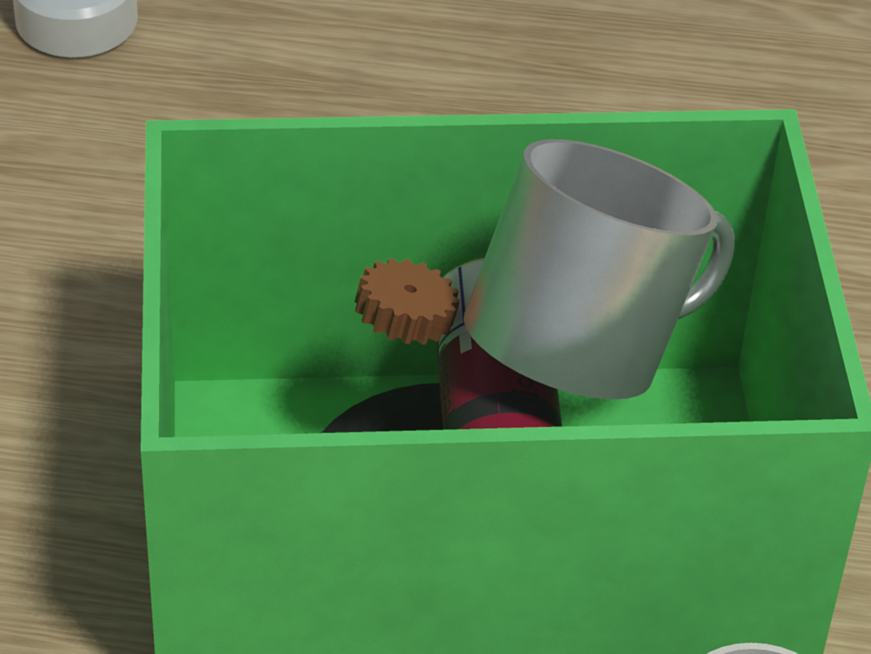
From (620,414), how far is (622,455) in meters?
0.228

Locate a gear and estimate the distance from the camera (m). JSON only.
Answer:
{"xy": [406, 301], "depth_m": 1.115}

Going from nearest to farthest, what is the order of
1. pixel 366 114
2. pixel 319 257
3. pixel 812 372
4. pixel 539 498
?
1. pixel 539 498
2. pixel 812 372
3. pixel 319 257
4. pixel 366 114

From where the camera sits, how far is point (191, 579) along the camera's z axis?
1062 millimetres

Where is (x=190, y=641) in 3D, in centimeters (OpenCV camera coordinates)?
(-10.7, 13.7, 109.2)

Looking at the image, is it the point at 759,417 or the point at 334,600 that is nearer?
the point at 334,600

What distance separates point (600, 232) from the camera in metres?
1.034

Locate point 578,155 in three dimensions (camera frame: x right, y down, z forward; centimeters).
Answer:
(6.3, -7.6, 110.6)

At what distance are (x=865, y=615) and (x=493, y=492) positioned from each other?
0.769 feet

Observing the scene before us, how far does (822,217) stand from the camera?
1111 mm

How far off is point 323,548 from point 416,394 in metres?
0.192

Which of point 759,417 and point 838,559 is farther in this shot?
point 759,417

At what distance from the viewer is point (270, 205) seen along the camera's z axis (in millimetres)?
1173

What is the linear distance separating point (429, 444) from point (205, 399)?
0.263 meters

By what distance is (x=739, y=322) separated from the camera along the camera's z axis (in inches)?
49.32

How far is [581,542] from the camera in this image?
1.062 m

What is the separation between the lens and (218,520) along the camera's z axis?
103.5cm

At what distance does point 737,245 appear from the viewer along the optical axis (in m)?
1.214
